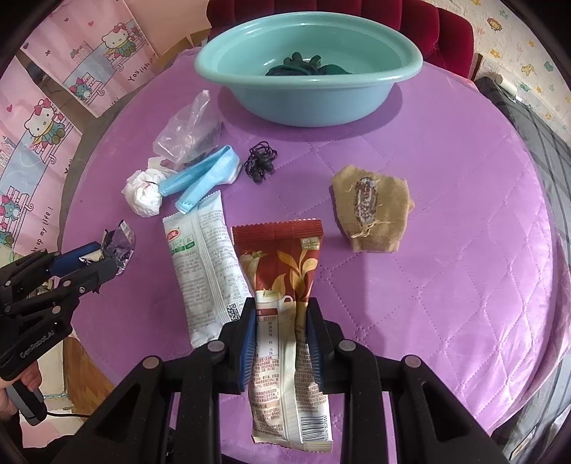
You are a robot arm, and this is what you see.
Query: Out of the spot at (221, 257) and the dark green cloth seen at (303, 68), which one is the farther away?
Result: The dark green cloth seen at (303, 68)
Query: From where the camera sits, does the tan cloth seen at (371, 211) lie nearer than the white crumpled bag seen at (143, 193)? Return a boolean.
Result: True
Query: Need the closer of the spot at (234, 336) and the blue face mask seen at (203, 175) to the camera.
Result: The spot at (234, 336)
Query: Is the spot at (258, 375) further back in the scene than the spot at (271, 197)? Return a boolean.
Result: False
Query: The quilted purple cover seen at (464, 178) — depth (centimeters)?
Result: ~17.8 cm
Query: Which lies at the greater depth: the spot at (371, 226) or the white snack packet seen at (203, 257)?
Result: The white snack packet seen at (203, 257)
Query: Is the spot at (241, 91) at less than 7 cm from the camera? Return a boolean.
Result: False
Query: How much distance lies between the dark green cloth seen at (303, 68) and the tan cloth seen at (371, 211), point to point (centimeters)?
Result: ~22.5 cm
